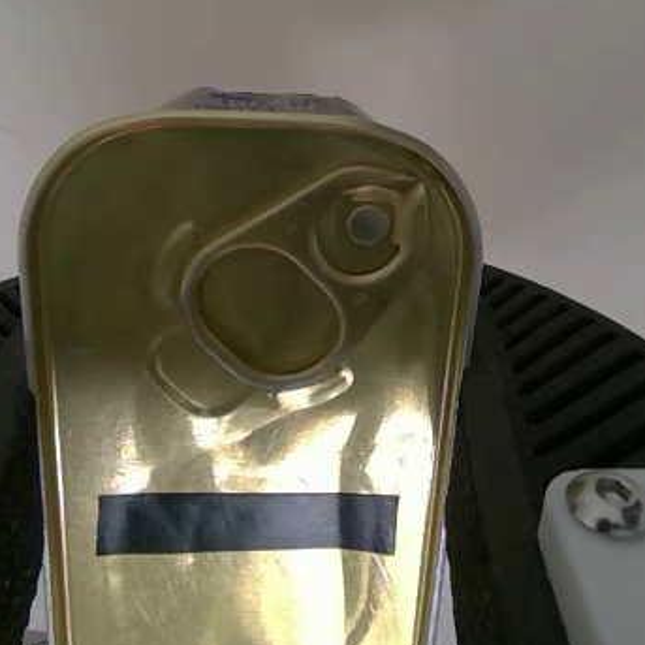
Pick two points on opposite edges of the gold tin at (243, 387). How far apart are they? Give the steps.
True span ≈ 5.1 cm
Opposite edges: (32, 387), (457, 387)
Span in the image = 457 - 32 = 425 px
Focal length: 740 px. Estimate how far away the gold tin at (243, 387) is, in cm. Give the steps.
Depth = focal length × true span / span in the image = 740 × 5.1 / 425 = 8.9 cm
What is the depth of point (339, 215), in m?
0.09
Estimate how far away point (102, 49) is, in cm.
20.1
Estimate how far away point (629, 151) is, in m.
0.20
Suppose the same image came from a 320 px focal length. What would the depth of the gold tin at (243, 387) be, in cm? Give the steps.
Depth = focal length × true span / span in the image = 320 × 5.1 / 425 = 3.8 cm
